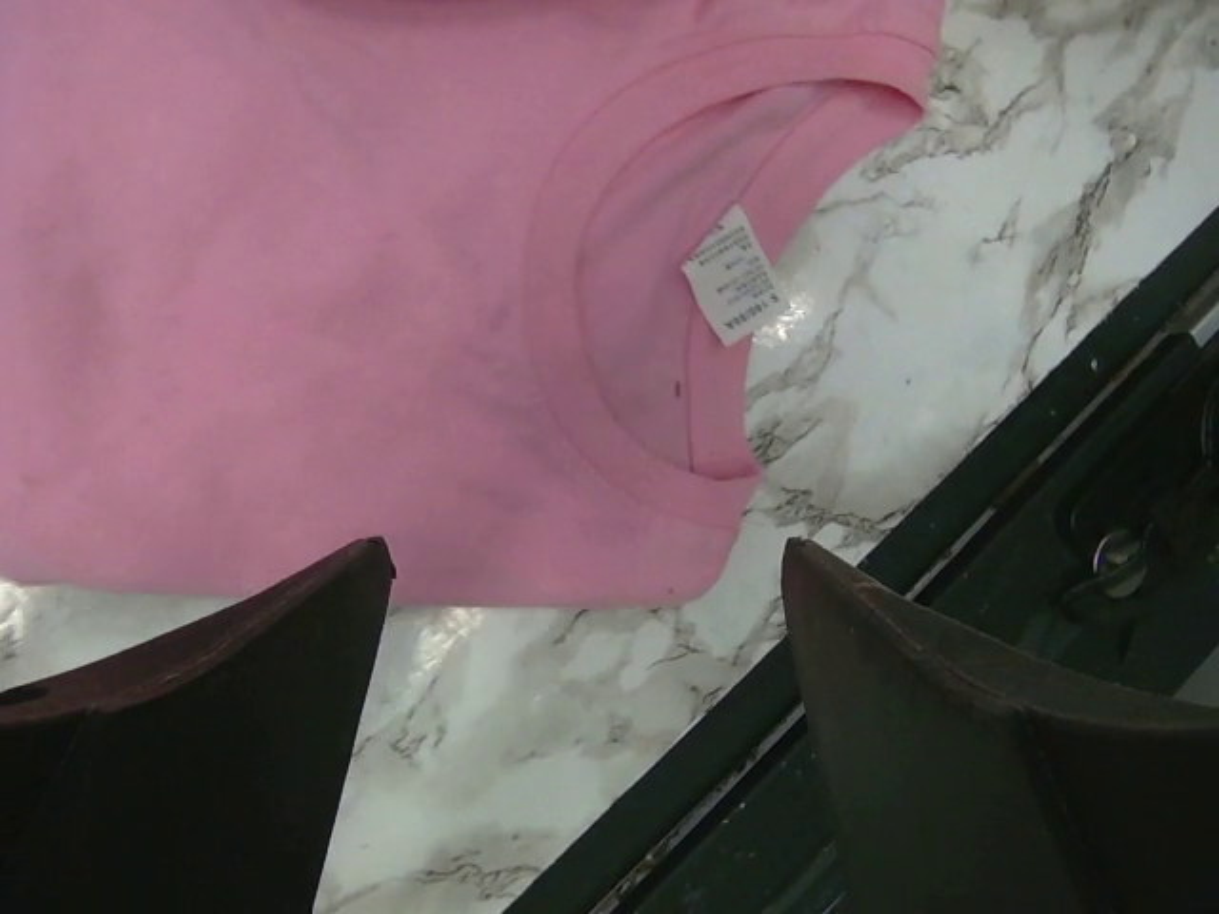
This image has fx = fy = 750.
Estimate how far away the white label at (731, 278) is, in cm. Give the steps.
Real size ≈ 3.7 cm
Edges: (710, 234), (756, 329)
Size in the image = √((756 - 710)² + (329 - 234)²) = 106 px
Distance = focal length × real size / size in the image = 750 × 3.7 / 106 = 26.2 cm
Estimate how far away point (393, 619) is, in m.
0.239
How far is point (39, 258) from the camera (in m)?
0.203
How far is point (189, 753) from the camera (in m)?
0.081
